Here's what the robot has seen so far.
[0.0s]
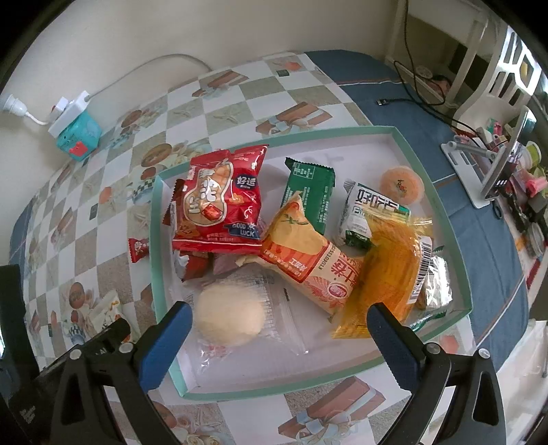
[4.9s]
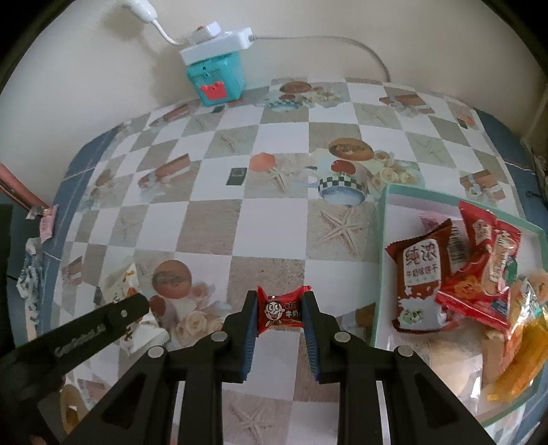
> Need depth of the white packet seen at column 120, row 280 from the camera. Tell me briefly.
Looks like 6.2 in.
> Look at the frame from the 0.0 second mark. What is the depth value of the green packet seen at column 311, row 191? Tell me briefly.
Approximately 7.2 in.
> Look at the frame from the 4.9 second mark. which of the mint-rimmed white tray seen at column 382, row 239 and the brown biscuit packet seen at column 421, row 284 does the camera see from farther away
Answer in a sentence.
The mint-rimmed white tray is more distant.
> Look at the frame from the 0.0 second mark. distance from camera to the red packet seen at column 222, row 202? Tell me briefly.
Around 5.4 in.
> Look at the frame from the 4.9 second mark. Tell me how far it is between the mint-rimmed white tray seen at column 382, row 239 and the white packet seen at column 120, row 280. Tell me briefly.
Somewhere around 9.3 in.
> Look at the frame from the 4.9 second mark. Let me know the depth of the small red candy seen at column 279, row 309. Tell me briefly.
Roughly 4.2 in.
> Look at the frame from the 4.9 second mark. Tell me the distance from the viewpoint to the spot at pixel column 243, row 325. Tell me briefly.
Somewhere near 3.2 in.
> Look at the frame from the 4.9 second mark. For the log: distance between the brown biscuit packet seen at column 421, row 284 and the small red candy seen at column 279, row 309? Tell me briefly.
About 4.0 in, straight-line.
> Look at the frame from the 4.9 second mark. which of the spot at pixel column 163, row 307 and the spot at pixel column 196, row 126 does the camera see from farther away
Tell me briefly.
Probably the spot at pixel column 196, row 126.
